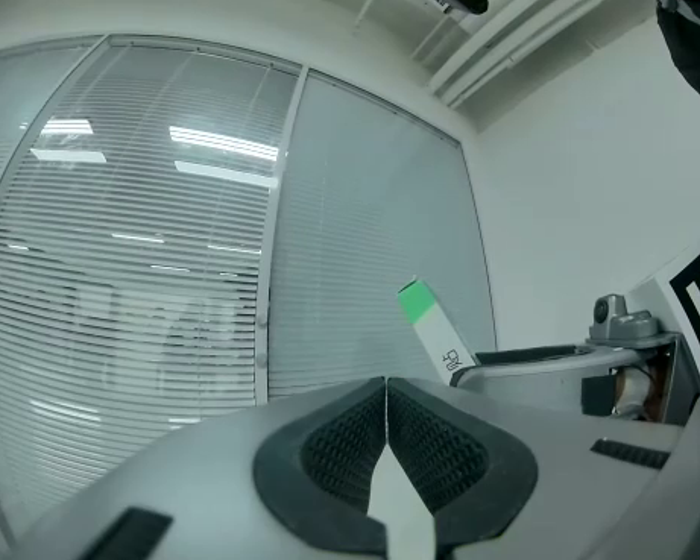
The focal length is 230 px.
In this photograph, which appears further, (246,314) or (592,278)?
(592,278)

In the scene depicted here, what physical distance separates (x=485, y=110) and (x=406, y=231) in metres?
1.514

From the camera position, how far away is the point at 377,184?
0.935 metres

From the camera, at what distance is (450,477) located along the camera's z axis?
0.062 m

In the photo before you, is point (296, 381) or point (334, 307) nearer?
point (296, 381)

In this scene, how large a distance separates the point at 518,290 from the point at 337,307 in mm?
1039

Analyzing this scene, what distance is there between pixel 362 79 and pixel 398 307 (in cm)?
131.1

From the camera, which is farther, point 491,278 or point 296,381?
point 491,278

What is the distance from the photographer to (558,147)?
35.50 inches

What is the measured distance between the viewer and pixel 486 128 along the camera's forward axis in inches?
54.17

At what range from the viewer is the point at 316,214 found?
78.9 cm

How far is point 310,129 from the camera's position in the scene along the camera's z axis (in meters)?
0.855

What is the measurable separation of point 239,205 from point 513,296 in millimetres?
1384

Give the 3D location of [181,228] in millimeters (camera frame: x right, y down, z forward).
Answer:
(-499, -146, 604)

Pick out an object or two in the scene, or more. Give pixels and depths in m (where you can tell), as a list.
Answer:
- thin white flat packet [401, 522]
- box [435, 340]: 0.126 m

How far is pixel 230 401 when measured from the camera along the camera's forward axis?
1.844 feet

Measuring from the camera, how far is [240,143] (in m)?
0.729

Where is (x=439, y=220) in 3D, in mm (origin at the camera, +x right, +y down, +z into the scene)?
(441, -298, 1058)
